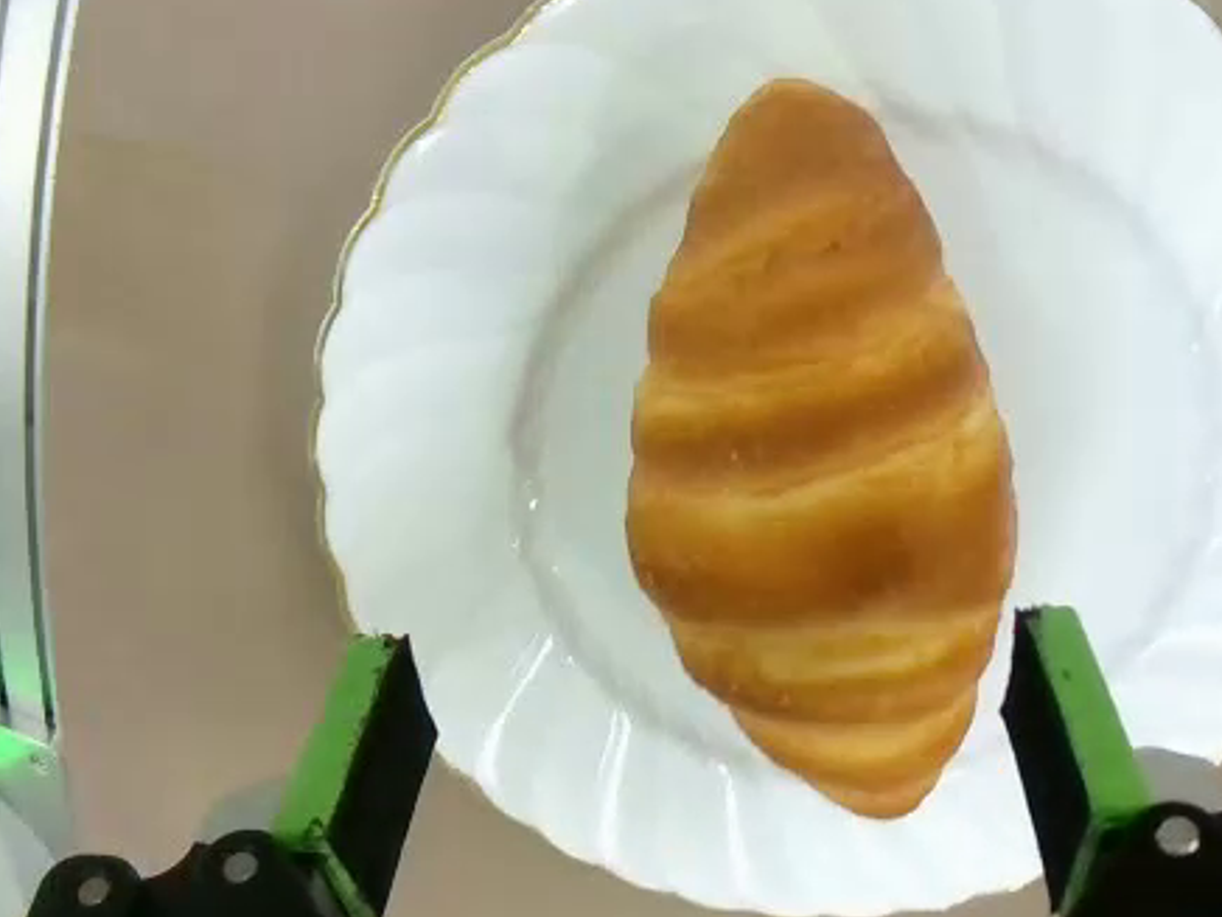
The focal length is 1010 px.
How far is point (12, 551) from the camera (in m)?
0.382
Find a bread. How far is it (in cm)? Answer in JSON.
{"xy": [819, 438], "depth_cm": 15.4}
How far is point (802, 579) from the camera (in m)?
0.156
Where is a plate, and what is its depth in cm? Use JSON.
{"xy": [1133, 298], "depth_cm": 18.0}
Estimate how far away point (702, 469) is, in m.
0.163
